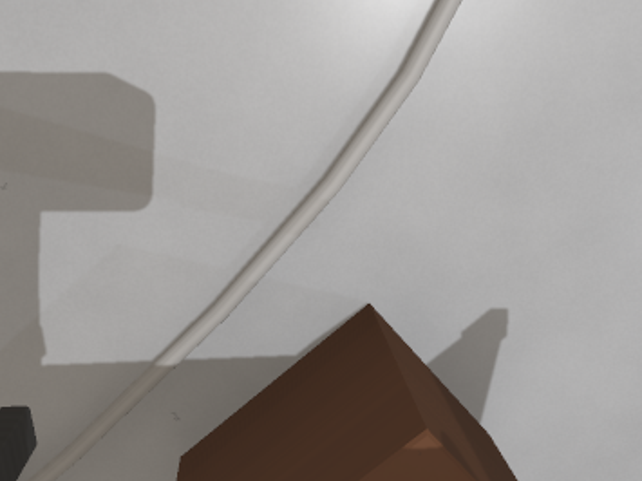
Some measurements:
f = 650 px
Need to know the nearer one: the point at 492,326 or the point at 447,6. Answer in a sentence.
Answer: Of the point at 447,6 and the point at 492,326, the one nearer the lens is the point at 447,6.
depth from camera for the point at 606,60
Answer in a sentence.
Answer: Along the camera's viewing axis, the point at 606,60 is 14.8 cm out.
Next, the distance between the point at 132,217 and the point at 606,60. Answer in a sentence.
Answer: The distance separating the point at 132,217 and the point at 606,60 is roughly 11.2 cm.
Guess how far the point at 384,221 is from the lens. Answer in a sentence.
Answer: Seen from the camera, the point at 384,221 lies at a depth of 15.3 cm.
